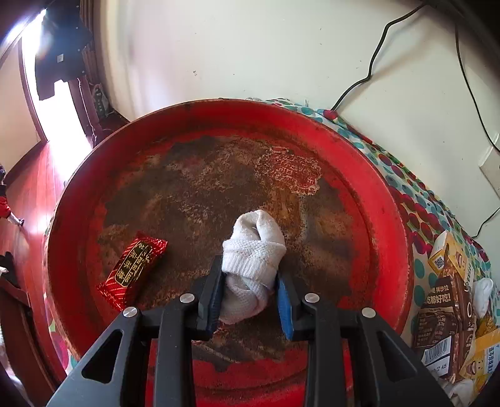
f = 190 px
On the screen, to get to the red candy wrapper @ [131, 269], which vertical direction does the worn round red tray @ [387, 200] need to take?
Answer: down
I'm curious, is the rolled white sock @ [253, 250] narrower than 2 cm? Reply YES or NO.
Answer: NO
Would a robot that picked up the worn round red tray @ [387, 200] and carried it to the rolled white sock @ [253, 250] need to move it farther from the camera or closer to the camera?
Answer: closer
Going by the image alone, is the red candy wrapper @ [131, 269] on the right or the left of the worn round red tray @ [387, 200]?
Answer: left
